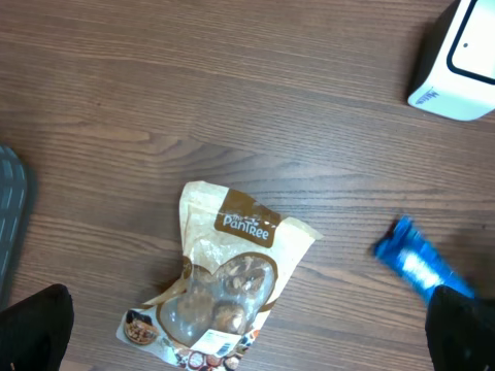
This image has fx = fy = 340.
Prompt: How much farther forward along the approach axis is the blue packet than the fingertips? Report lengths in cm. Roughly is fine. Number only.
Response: 24

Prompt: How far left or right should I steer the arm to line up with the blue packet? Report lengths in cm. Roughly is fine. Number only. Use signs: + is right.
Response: +19

